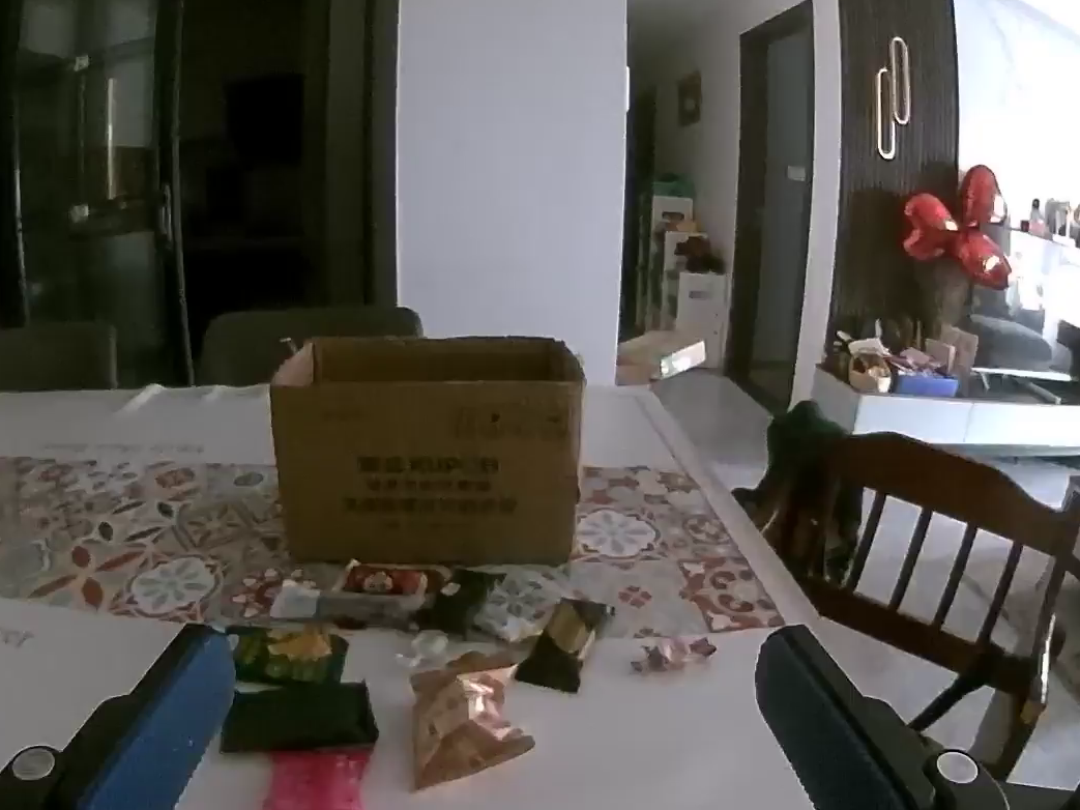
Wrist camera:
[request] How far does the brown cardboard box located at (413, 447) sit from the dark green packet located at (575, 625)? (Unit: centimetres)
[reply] ~16.9 cm
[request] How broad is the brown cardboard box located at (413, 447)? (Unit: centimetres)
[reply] Somewhere near 22.4 cm.
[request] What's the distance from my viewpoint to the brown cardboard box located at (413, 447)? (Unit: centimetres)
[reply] The brown cardboard box located at (413, 447) sits about 45.8 cm away.
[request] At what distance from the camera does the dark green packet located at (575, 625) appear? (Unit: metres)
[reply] Maybe 0.412 m.
